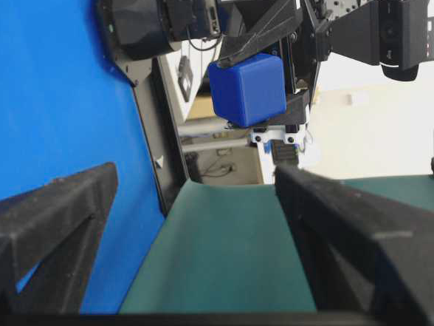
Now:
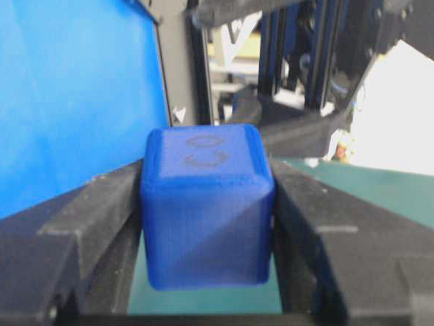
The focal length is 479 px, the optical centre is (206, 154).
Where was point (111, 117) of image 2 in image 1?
hidden
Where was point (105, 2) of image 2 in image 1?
[93, 72]
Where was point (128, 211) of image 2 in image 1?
on the gripper
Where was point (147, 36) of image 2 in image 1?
[127, 97]
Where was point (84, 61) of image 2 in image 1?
[85, 119]
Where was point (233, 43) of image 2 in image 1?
[186, 101]
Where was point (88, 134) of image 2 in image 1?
hidden
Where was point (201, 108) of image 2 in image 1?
[174, 156]
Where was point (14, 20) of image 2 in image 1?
[36, 89]
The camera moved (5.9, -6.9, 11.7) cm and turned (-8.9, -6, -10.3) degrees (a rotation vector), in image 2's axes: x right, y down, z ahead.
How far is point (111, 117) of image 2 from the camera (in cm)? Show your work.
Same point in image 1: hidden, so can't triangulate
Depth ~ 59.3 cm
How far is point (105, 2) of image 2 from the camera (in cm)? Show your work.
Same point in image 1: (93, 72)
Lens distortion: small
With the camera's turn undone = (93, 72) rotated by (8.9, 6, 10.3) degrees = (165, -20)
Shift in x = 165 - 105 = 60 px
Pixels from centre = 165 - 206 = -41 px
Depth = (focal length * move right - pixels from centre * move ahead) / shift = (479 * 5.9 - (-41) * 11.7) / 60 = (2826.1 - (-479.7)) / 60 = 3305.8 / 60 = 55.1 cm
